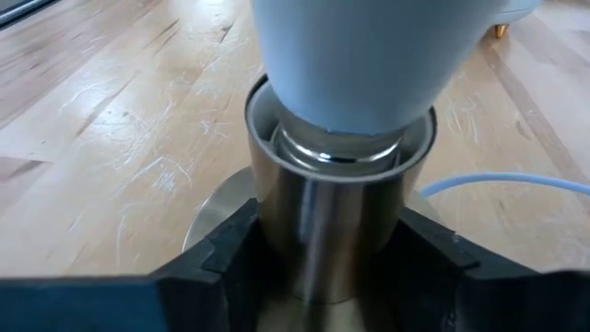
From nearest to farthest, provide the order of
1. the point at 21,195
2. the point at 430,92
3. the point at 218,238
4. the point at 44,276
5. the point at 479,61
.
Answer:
the point at 430,92 < the point at 218,238 < the point at 44,276 < the point at 21,195 < the point at 479,61

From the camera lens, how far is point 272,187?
0.066 metres

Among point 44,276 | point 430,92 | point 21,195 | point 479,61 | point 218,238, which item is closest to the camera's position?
point 430,92

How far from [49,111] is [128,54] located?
77 mm

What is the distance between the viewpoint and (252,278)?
83 millimetres

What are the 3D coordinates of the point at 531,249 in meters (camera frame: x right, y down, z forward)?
(0.101, 0.035, 0.127)

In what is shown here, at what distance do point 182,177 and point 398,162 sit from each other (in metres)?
0.116

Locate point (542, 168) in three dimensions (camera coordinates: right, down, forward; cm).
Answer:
(13.5, 0.1, 16.2)

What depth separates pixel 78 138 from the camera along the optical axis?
16.5 cm

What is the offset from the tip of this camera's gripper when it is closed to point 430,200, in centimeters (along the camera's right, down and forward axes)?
(5.5, -0.2, 3.5)

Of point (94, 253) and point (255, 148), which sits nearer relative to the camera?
point (255, 148)

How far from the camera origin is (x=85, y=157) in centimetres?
15.6

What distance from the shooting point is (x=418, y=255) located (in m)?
0.076

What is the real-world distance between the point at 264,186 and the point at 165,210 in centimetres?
8.5

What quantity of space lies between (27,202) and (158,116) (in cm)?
7.6

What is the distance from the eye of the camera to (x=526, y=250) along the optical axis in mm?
127

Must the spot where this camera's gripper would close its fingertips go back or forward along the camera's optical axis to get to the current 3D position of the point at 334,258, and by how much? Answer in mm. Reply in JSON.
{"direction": "back", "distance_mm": 34}

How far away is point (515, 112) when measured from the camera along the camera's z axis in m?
0.197

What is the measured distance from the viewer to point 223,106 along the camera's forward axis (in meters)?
0.190

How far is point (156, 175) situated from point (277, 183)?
0.107m

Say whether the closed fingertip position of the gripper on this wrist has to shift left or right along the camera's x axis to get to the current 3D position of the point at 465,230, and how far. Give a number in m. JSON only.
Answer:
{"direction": "right", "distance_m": 0.065}

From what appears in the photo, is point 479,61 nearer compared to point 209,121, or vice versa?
point 209,121

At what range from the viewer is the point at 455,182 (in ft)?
0.500

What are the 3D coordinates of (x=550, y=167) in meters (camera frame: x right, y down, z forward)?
(0.140, 0.000, 0.162)

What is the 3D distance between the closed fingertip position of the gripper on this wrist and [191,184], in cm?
7.1

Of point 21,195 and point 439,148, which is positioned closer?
point 21,195

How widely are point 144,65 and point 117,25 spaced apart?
0.288 ft
